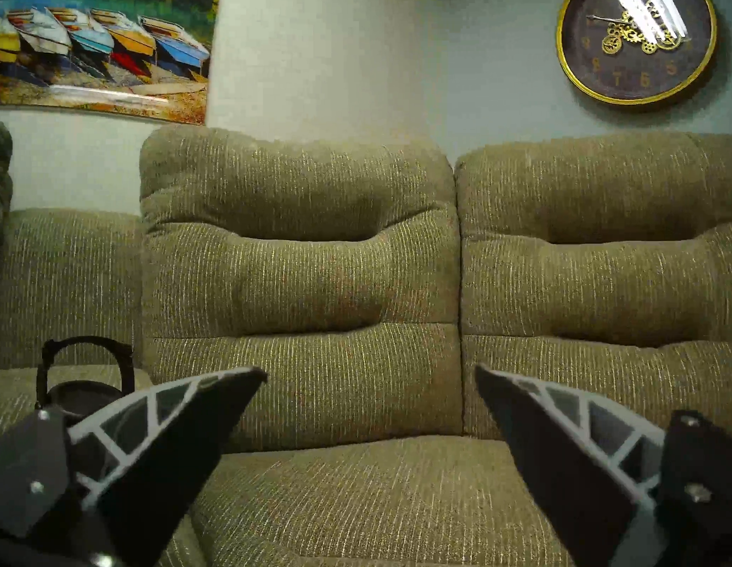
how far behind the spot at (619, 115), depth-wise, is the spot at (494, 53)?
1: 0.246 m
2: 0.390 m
2: 0.390 m
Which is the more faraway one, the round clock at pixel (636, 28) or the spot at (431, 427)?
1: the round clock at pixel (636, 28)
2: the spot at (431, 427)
1: the round clock at pixel (636, 28)
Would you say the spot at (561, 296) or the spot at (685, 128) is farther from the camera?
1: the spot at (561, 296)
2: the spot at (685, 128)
2: the spot at (685, 128)
